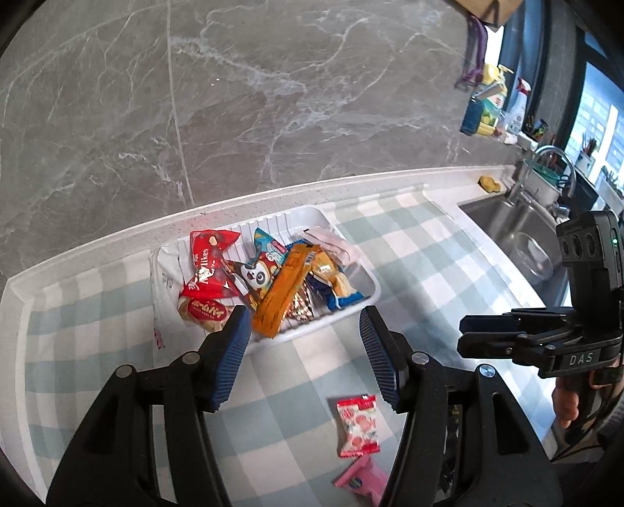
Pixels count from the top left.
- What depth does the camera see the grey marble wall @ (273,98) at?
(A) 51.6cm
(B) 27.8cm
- B
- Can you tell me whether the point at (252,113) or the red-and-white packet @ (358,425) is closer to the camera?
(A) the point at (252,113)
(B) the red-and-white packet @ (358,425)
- B
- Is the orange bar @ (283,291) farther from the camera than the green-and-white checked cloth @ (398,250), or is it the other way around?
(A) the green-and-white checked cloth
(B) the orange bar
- A
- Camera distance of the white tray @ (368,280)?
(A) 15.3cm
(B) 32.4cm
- B
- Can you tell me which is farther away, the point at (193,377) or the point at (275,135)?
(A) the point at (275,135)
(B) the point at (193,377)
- A
